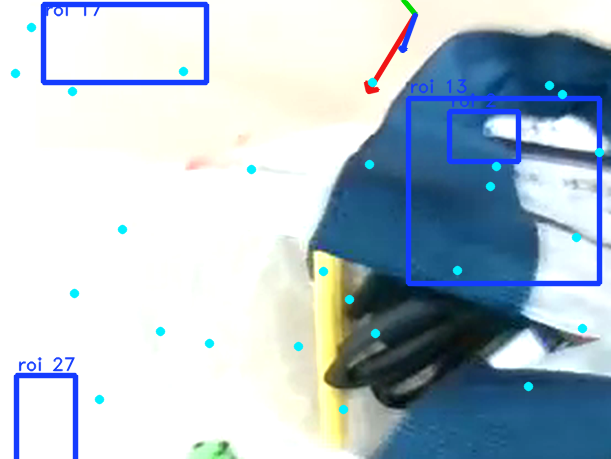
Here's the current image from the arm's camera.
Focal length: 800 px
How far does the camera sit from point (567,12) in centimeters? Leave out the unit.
43.5
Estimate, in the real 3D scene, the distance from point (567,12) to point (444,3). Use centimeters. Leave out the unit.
7.2
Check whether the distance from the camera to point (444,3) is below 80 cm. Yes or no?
yes
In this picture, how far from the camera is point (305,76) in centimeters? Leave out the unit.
45.1
